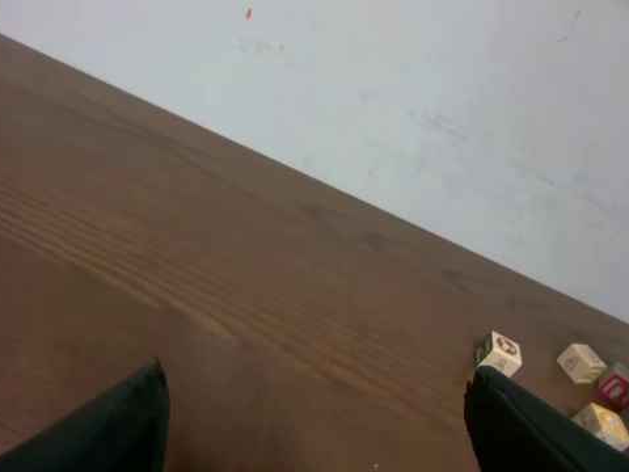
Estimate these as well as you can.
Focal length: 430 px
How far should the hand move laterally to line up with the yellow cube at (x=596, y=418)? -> Right 244 millimeters.
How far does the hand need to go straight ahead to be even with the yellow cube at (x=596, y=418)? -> ~191 millimeters.
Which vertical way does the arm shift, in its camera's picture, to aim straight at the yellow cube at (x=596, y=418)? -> Down.
